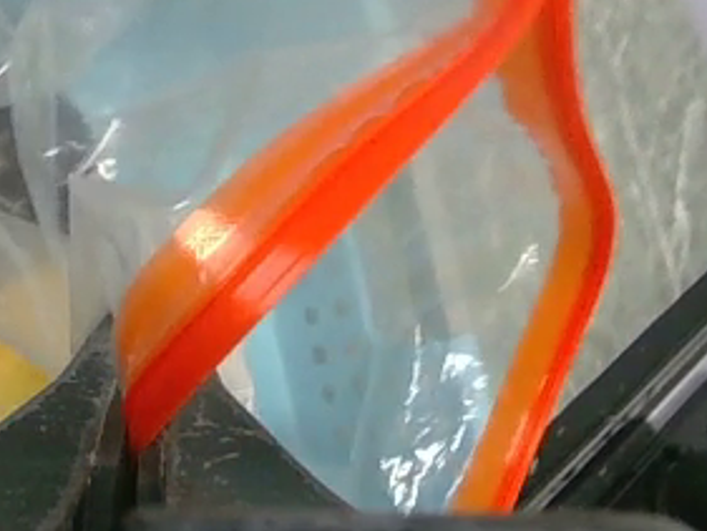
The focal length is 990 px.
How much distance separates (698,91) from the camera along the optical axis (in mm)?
650

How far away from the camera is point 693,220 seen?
611 millimetres

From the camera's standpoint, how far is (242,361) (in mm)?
361

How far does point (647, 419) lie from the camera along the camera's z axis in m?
0.539

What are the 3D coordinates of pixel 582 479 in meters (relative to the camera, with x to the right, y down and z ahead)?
(0.106, 0.101, 0.497)

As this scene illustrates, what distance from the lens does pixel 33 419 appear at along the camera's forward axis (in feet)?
0.343

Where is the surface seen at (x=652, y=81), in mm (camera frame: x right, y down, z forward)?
(175, -110, 615)

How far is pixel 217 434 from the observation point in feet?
0.349

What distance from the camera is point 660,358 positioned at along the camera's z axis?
21.98 inches

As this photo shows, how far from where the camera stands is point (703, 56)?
665mm

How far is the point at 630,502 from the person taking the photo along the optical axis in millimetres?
500
